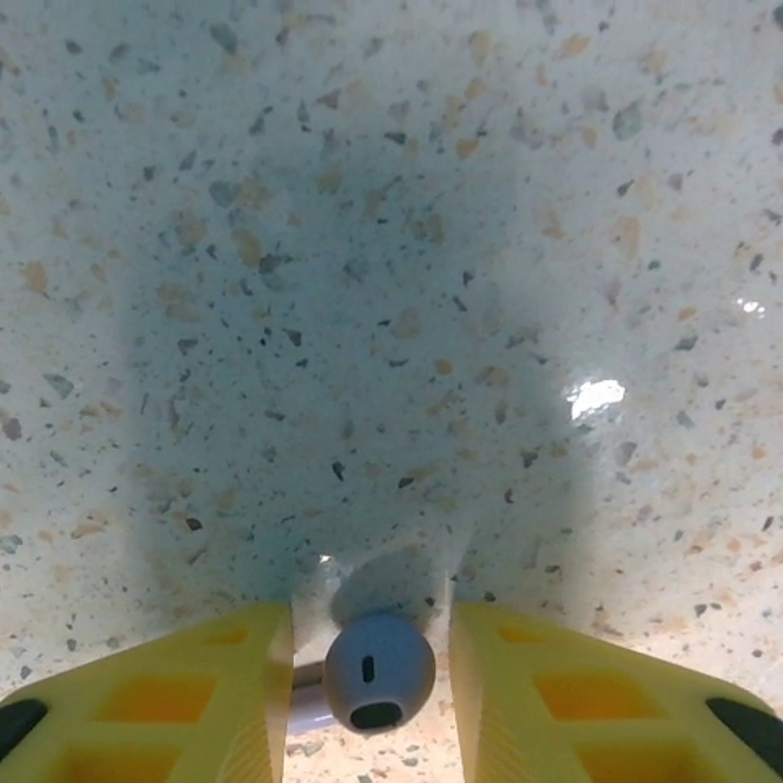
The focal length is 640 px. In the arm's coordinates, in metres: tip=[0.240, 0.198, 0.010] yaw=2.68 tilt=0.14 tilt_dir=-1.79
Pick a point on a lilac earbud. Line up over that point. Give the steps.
Lilac earbud: pixel (379, 669)
Where the gripper would land: (370, 635)
Offset right in the image ≈ 0.001 m
Offset up in the image ≈ 0.002 m
Image right, in the arm's axes = (cos(yaw), sin(yaw)) = (cos(2.68), sin(2.68)) = (-0.895, 0.445)
Image up, in the arm's axes = (-sin(yaw), cos(yaw)) = (-0.445, -0.895)
Move = offset right × image right + offset up × image up = 0.001 × (-0.895, 0.445) + 0.002 × (-0.445, -0.895) = (-0.002, -0.001) m
New position = tip + move = (0.240, 0.198) + (-0.002, -0.001) = (0.238, 0.197) m
Length of the move = √((-0.002)² + (-0.001)²) = 0.002 m
Lined up to begin with (within 0.02 m)? 0.002 < 0.02, so yes
